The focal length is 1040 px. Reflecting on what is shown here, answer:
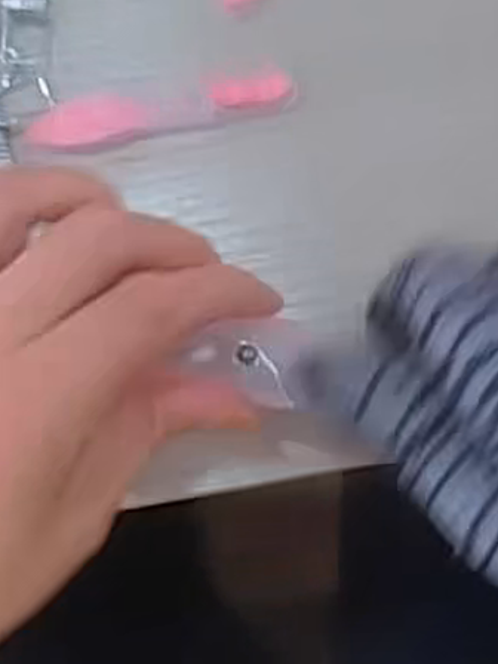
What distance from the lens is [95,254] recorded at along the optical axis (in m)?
0.243

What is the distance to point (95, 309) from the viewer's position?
230 millimetres

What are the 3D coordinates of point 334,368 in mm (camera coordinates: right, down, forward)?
(19, 8, 236)

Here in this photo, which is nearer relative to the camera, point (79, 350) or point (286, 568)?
point (79, 350)

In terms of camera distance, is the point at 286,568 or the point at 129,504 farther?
the point at 286,568

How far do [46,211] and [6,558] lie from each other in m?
0.081

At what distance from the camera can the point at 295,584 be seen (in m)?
0.543

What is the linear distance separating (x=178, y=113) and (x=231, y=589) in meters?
0.301

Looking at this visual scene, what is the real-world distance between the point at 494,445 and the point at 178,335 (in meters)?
0.075

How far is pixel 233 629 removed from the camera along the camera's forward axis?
1.753ft

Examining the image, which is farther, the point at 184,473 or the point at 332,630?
the point at 332,630

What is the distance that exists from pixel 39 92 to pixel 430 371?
6.12 inches

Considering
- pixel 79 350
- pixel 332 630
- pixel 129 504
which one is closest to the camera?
pixel 79 350

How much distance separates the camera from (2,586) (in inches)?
9.61

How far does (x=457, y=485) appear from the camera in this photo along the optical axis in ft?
0.763

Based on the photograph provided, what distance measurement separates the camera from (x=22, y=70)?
0.316 meters

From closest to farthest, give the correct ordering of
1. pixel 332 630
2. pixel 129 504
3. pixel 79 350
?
1. pixel 79 350
2. pixel 129 504
3. pixel 332 630

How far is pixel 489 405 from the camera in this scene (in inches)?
8.73

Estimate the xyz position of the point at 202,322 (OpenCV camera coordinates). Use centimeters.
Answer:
(-1.1, -0.2, 24.4)

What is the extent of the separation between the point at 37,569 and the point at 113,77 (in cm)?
14.9

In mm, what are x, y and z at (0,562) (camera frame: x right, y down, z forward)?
(-57, 53, 240)

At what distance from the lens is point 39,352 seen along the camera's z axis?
22.5cm

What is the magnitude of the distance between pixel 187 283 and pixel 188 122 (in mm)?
85
